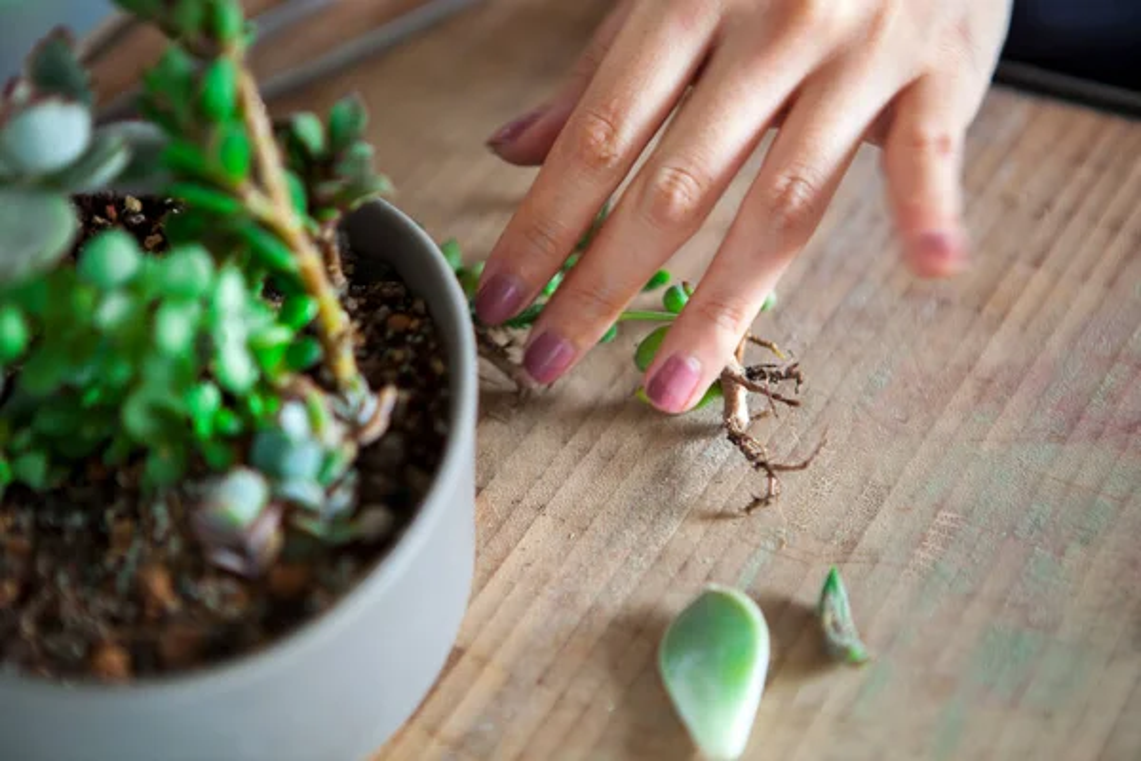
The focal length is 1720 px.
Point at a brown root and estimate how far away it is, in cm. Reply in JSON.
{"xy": [744, 419], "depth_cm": 36.7}
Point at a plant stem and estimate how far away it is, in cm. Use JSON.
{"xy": [299, 244], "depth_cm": 27.6}
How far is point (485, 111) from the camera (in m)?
0.443
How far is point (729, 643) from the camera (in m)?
0.329
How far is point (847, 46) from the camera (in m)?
0.381
